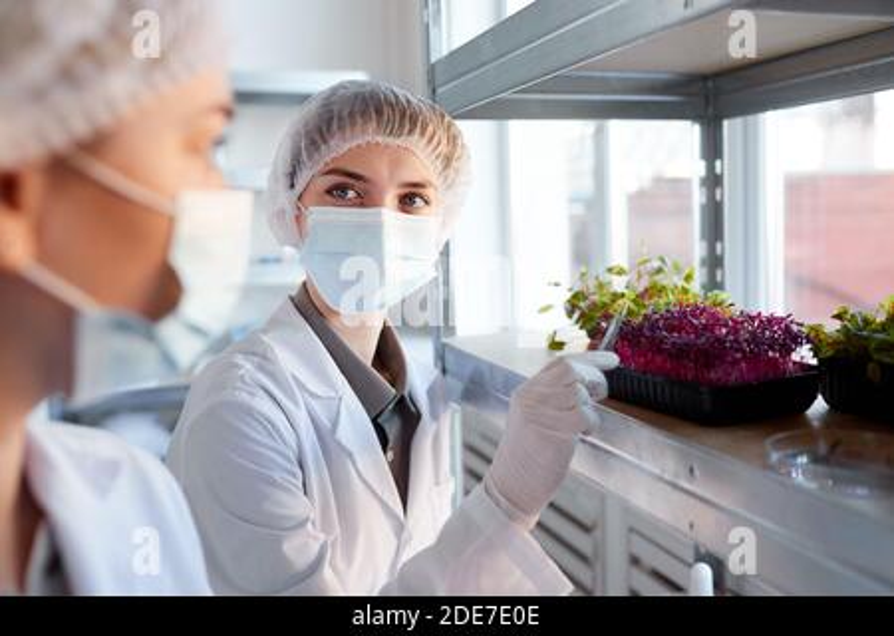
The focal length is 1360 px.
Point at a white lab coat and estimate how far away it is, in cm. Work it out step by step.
Pixel: (332, 483)
Endpoints: (185, 408), (567, 591)
Size in the image = √((567 − 185)² + (591 − 408)²) = 424 px
Physical size ≈ 45.1 cm
Depth = focal length × physical size / size in the image = 1360 × 45.1 / 424 = 144.7 cm
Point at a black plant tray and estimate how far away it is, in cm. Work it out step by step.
Pixel: (716, 396)
Endpoints: (608, 392), (815, 400)
Size in the image = √((815 − 608)² + (400 − 392)²) = 207 px
Physical size ≈ 22.0 cm
Depth = focal length × physical size / size in the image = 1360 × 22.0 / 207 = 144.5 cm
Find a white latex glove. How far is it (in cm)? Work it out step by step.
Pixel: (545, 432)
Endpoints: (505, 509), (589, 352)
Size in the image = √((589 − 505)² + (509 − 352)²) = 178 px
Physical size ≈ 18.6 cm
Depth = focal length × physical size / size in the image = 1360 × 18.6 / 178 = 142.1 cm
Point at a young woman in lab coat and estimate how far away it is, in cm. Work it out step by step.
Pixel: (352, 392)
Endpoints: (356, 82), (372, 591)
Size in the image = √((372 − 356)² + (591 − 82)²) = 509 px
Physical size ≈ 56.6 cm
Depth = focal length × physical size / size in the image = 1360 × 56.6 / 509 = 151.2 cm
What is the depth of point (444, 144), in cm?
156.1
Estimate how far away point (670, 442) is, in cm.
138.1
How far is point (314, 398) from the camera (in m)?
1.54
